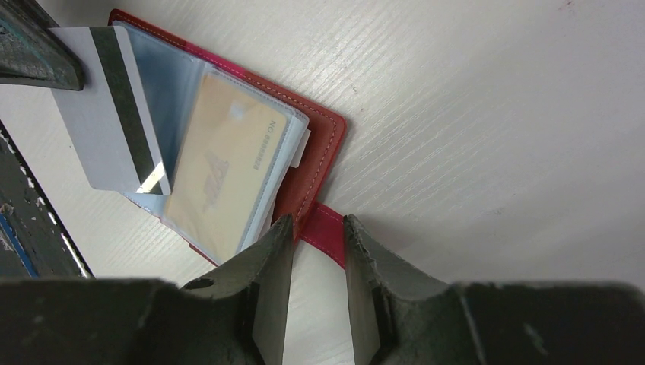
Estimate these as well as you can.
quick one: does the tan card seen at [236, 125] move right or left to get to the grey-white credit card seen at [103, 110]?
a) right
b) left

b

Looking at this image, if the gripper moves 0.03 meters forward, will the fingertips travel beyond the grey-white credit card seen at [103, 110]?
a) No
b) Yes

a

